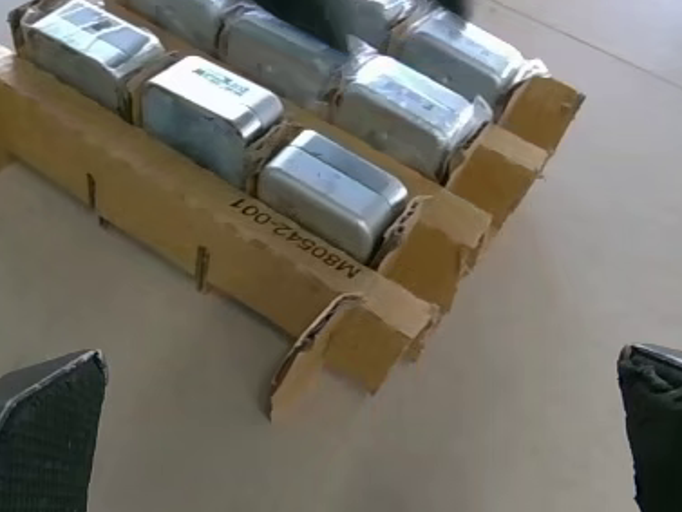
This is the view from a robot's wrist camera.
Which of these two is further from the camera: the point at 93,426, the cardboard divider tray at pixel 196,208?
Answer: The cardboard divider tray at pixel 196,208.
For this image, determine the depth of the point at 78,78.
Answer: 24.3 cm.
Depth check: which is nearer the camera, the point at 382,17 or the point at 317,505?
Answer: The point at 317,505.
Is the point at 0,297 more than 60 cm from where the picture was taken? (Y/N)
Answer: N.
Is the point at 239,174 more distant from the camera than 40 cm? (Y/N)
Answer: N.
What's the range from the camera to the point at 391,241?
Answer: 22.1 cm.
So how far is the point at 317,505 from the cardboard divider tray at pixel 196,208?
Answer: 10.0 cm.
